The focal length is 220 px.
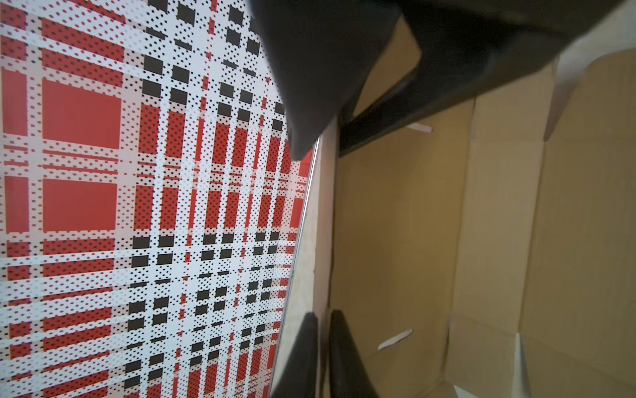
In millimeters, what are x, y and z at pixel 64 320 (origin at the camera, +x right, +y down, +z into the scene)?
(-384, 172, 332)

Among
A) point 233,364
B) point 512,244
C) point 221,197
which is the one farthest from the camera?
point 233,364

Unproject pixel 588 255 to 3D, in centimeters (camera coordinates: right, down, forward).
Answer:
(20.0, 4.1, 16.8)

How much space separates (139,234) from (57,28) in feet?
0.862

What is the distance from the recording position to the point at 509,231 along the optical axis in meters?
0.196

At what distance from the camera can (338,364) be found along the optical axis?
67 mm

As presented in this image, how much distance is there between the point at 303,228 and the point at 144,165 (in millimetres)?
286

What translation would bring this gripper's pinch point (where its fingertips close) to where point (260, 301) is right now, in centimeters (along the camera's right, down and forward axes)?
(-14.6, 18.2, 43.5)

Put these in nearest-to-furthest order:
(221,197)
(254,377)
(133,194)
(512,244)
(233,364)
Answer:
1. (512,244)
2. (133,194)
3. (221,197)
4. (233,364)
5. (254,377)

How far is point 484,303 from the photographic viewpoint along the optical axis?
20.4 cm

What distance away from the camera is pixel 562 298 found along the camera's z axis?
0.571 ft

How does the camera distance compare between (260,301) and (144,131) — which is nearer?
(144,131)

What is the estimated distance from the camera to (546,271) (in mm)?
181

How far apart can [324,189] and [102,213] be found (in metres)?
0.407

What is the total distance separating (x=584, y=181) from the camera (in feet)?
0.558

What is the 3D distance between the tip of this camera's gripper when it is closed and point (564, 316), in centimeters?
20.6

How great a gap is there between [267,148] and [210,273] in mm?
259

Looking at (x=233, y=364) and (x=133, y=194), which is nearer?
(x=133, y=194)

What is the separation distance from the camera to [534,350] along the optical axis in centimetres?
18.1

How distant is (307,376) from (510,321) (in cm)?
21.6

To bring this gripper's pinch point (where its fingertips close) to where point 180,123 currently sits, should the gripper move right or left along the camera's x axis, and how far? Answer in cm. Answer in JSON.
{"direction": "left", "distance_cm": 22.8}

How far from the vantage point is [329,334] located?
0.280 ft

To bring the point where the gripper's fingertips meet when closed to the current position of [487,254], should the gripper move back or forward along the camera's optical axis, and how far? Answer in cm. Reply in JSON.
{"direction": "forward", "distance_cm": 11.0}

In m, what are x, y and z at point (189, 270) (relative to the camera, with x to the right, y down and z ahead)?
(-0.251, 0.129, 0.421)

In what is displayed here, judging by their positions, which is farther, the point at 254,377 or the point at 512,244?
the point at 254,377

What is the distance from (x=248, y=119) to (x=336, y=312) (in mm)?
400

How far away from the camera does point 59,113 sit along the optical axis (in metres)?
0.282
